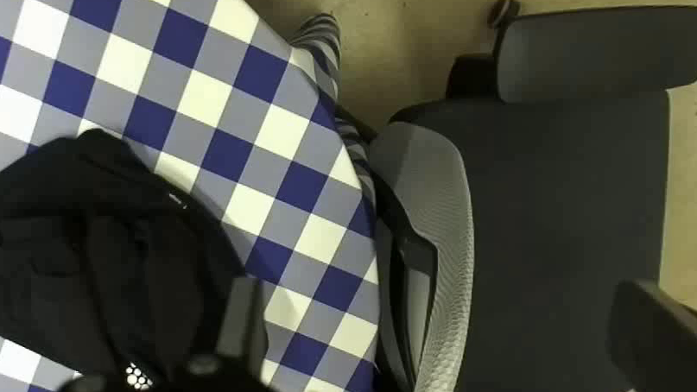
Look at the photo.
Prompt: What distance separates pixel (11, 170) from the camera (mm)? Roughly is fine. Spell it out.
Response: Six hundred nine millimetres.

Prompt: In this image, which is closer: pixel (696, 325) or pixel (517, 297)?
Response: Pixel (696, 325).

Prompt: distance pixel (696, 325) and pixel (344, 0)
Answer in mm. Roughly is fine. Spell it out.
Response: One thousand two hundred twenty-three millimetres.

